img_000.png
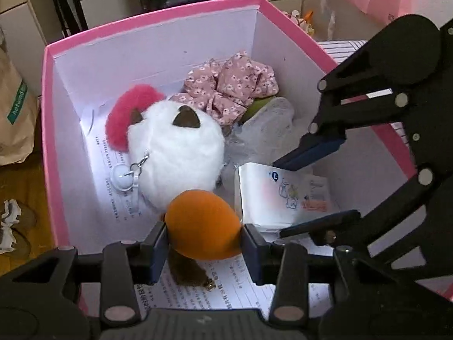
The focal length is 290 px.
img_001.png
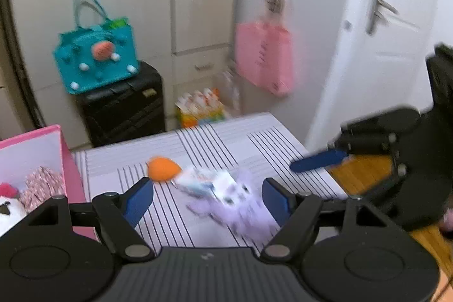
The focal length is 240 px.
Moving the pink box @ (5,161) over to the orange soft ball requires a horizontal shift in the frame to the right.
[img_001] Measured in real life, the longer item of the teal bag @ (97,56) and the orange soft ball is the teal bag.
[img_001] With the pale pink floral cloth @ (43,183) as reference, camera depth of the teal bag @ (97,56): farther.
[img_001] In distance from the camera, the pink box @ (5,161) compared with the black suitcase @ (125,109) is closer.
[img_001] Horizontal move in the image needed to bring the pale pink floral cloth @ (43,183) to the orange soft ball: right.
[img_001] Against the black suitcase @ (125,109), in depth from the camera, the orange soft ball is closer.
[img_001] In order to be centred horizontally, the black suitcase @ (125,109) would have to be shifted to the right.
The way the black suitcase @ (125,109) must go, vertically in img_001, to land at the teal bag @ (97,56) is up.
